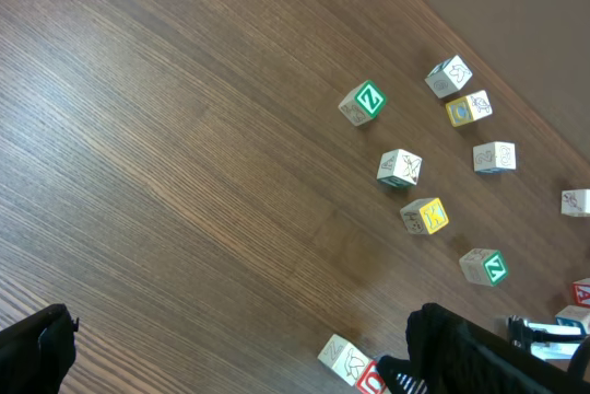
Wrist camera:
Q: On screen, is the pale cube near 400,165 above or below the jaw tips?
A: above
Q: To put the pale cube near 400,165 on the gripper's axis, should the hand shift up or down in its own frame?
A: down
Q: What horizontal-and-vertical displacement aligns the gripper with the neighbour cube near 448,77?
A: right: 8.9 in, up: 0.8 in
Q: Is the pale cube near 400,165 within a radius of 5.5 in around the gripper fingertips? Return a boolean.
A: false
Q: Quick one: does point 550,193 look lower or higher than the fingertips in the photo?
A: higher
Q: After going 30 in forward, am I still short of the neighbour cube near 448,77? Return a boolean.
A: false
